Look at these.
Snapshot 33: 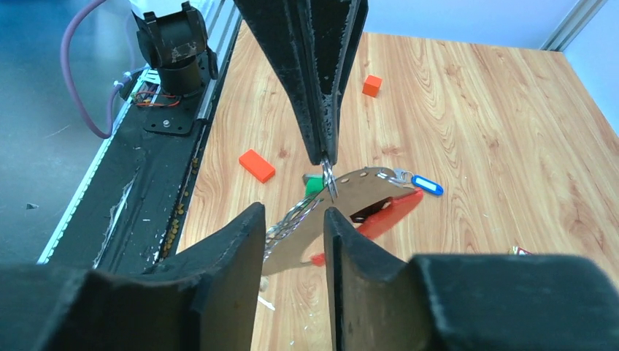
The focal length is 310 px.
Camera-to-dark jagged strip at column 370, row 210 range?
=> 168 millimeters.
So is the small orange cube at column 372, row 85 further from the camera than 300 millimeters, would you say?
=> Yep.
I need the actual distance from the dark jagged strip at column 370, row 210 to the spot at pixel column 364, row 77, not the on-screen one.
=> 470 millimeters.
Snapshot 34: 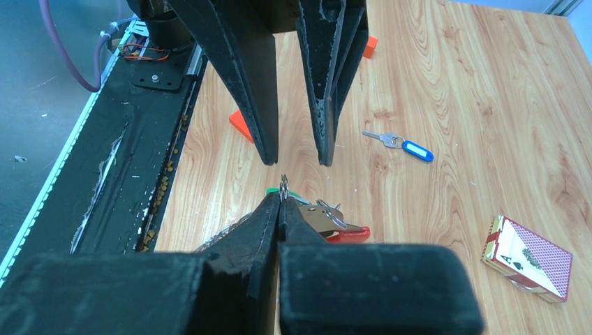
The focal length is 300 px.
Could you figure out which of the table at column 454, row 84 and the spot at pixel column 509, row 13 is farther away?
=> The spot at pixel column 509, row 13.
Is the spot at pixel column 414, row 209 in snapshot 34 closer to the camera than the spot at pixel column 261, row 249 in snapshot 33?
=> Nope.
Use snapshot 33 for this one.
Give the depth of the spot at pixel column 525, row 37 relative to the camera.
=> 729 millimeters.
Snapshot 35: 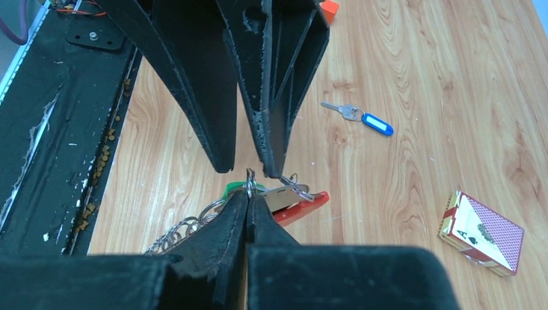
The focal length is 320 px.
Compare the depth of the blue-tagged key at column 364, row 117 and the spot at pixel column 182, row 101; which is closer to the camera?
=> The spot at pixel column 182, row 101.
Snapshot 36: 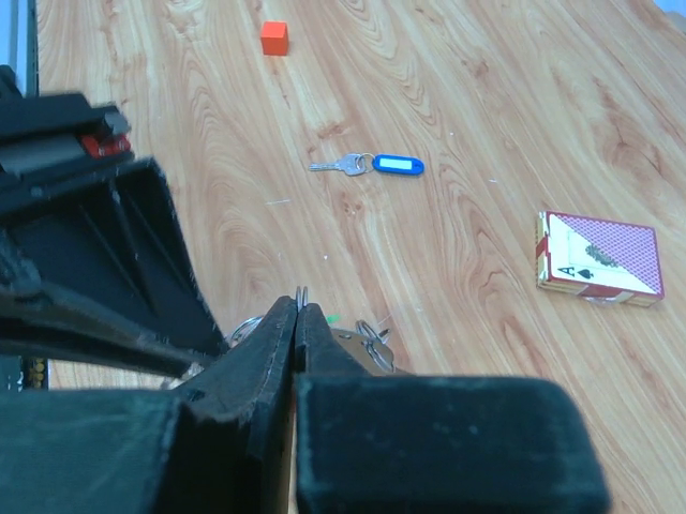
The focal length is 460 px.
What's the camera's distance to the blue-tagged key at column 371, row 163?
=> 444 millimeters.
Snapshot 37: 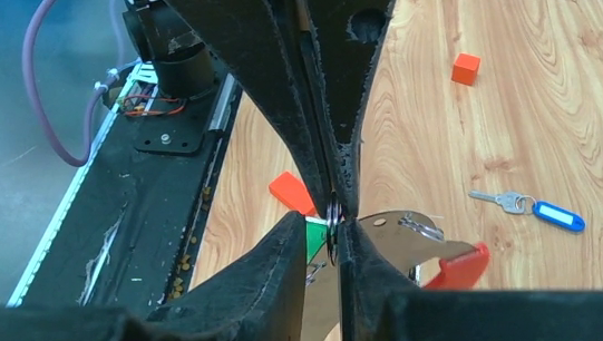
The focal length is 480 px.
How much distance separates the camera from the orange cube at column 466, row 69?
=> 540 millimeters.
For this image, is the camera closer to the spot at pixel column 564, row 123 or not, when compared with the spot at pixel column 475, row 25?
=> Yep.
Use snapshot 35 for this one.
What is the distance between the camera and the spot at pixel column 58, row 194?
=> 330 millimeters.
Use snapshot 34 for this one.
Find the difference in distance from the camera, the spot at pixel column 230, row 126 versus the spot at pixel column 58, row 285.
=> 396 millimeters.
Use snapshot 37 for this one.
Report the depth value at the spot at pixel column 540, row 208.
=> 432 millimeters.
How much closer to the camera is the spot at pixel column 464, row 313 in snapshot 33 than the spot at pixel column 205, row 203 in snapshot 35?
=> 328 millimeters.
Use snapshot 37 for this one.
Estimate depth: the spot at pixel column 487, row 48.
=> 589 millimeters.
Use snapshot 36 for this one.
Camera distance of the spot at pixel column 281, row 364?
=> 92 millimeters.
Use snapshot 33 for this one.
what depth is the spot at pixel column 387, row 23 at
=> 725 millimeters.
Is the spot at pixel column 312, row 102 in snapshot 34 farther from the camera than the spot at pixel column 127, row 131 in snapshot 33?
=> Nope.
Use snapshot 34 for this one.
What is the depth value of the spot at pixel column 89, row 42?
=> 465 millimeters.
